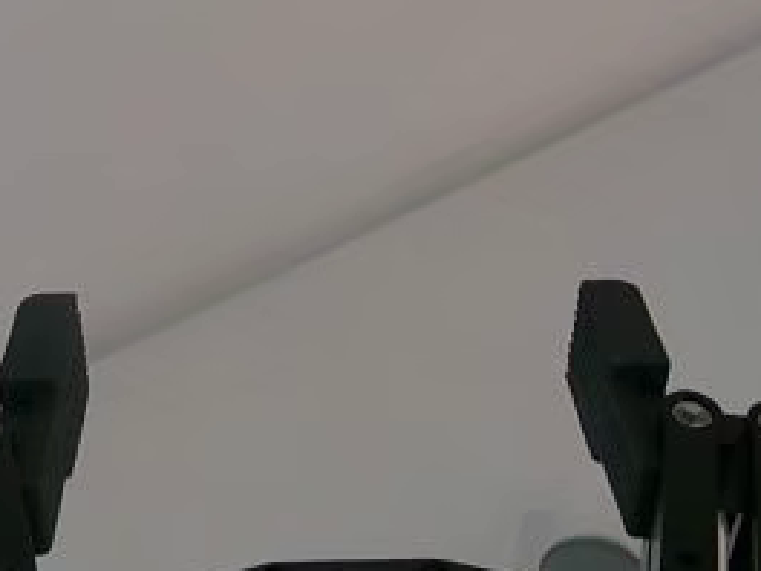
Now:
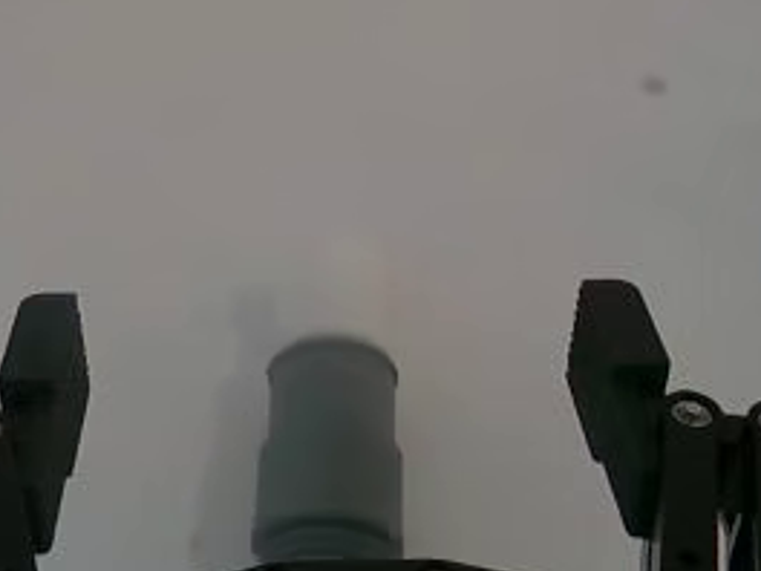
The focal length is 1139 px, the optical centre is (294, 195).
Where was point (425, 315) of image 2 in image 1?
hidden
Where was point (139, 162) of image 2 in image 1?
[432, 429]
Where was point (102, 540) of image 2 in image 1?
out of view
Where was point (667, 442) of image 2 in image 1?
on the gripper
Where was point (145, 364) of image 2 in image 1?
out of view
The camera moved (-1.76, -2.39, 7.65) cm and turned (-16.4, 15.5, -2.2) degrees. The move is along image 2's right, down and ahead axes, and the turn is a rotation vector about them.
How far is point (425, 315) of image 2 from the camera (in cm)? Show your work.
Same point in image 1: hidden, so can't triangulate
Estimated depth ≈ 27.6 cm
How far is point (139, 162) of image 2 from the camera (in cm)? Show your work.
Same point in image 1: (432, 429)
Lens distortion: small
Corrected for the turn = (432, 429) rotated by (16.4, -15.5, 2.2) degrees = (117, 97)
Disparity in y = 97 - 162 = -65 px
Pixels from centre = 97 - 195 = -98 px
Depth = (focal length · move down - pixels from centre · move ahead) / disparity = (1139 · (-2.39) - (-98) · 7.65) / (-65) = (-2722.21 - (-749.7)) / (-65) = -1972.51 / (-65) = 30.3 cm
